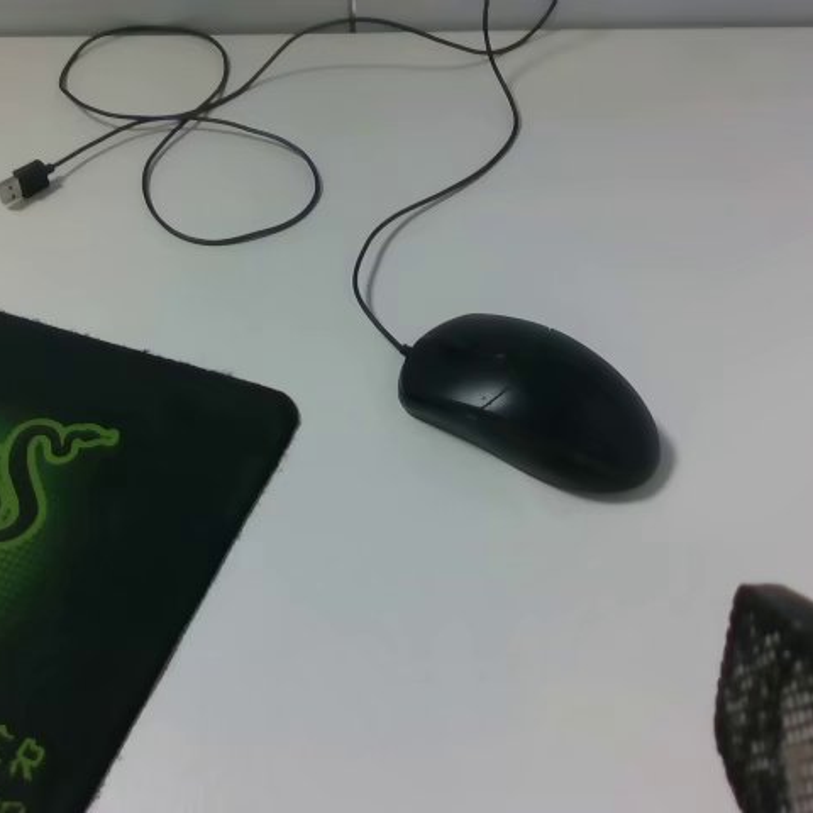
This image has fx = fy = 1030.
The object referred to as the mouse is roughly 11.1 cm long.
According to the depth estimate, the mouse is 41.4 cm from the camera.
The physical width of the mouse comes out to 5.8 cm.
